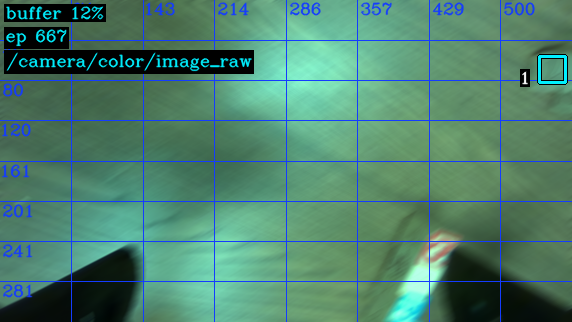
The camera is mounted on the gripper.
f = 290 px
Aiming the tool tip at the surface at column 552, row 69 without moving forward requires 21.2 cm right and 3.7 cm up.
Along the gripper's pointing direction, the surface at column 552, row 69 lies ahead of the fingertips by 16.8 cm.
